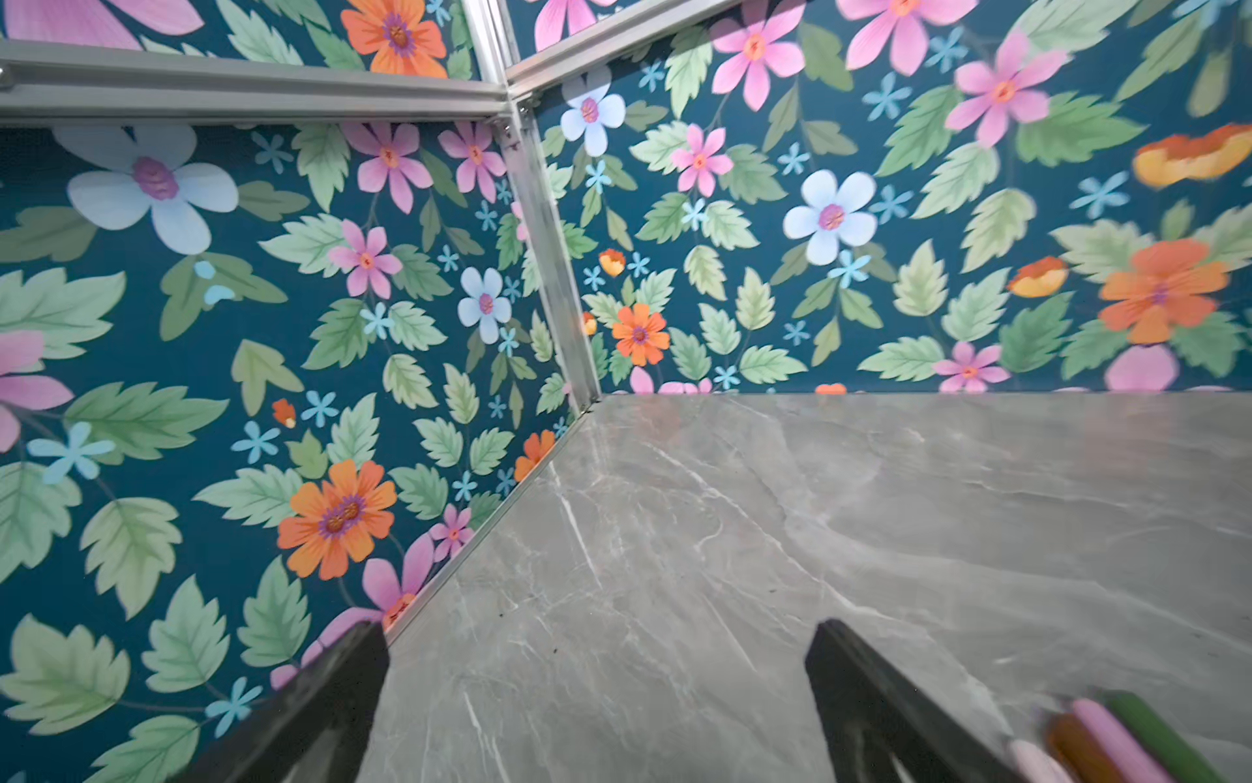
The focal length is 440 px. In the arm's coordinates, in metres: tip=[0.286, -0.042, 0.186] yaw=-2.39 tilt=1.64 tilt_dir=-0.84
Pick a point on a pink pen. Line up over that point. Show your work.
Pink pen: at (1119, 748)
Where the gripper would land: below the image
Gap right in the image: about 0.194 m
Gap up in the image: about 0.048 m
Image right, in the arm's axes = (cos(yaw), sin(yaw)) = (cos(-2.39), sin(-2.39)) = (-0.731, -0.683)
Image up, in the arm's axes = (-sin(yaw), cos(yaw)) = (0.683, -0.731)
Move = gap right * image right + gap up * image up = 0.194 * (-0.731, -0.683) + 0.048 * (0.683, -0.731) = (-0.109, -0.168) m
Target = tip + move = (0.286, -0.042) + (-0.109, -0.168) = (0.177, -0.210) m
Distance to move = sqrt((-0.109)^2 + (-0.168)^2) = 0.200 m
Lined up before moving (within 0.02 m)? 0.200 >= 0.02, so no
